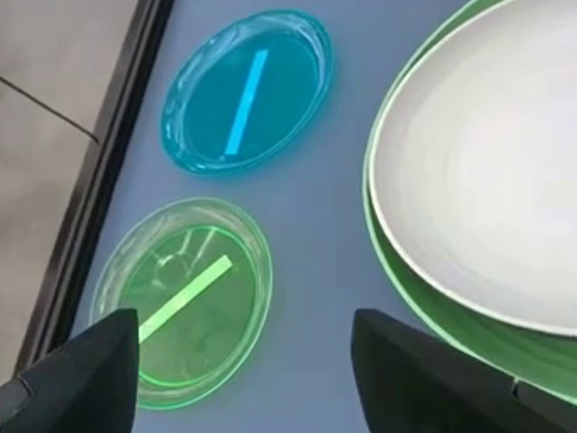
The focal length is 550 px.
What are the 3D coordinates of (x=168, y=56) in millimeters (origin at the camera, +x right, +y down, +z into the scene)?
(-120, -158, 539)

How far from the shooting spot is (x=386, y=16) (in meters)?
0.431

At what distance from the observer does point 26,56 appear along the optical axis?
2603 millimetres

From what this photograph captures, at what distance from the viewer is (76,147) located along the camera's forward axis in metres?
2.072

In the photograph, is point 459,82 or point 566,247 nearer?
point 566,247

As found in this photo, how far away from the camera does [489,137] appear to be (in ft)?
1.049

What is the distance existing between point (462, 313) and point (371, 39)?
0.775 feet

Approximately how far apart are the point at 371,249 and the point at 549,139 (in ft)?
0.361

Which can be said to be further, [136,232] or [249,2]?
[249,2]

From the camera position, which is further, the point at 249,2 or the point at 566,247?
the point at 249,2

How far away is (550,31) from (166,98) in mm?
304

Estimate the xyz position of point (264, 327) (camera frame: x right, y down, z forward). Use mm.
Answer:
(-17, 73, 359)

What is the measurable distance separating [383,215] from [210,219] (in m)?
0.164

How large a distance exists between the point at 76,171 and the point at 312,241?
1.841m

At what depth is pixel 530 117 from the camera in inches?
12.46

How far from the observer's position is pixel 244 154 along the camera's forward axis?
1.418ft

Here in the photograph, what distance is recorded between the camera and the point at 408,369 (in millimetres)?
86

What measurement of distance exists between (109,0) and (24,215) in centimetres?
108.3

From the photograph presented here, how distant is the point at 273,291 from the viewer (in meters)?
0.368

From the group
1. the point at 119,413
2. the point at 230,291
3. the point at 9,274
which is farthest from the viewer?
the point at 9,274

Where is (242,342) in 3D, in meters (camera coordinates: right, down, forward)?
(-0.031, 0.083, 0.357)

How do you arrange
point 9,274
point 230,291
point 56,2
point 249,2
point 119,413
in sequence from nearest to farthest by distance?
point 119,413 → point 230,291 → point 249,2 → point 9,274 → point 56,2

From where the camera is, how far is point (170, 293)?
40.4 centimetres
